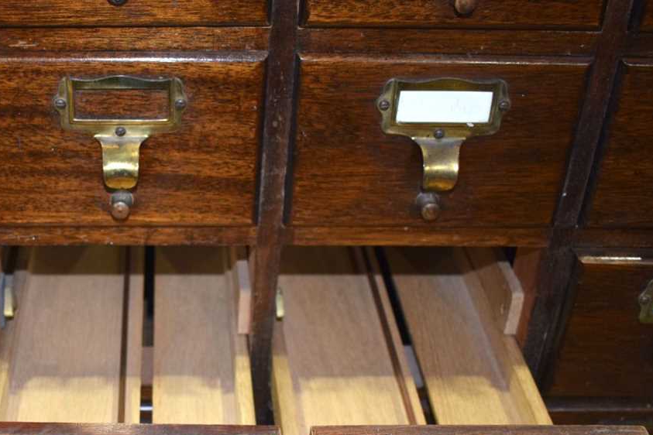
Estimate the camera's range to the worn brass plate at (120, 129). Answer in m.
about 0.814 m
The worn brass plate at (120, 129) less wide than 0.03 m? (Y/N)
N
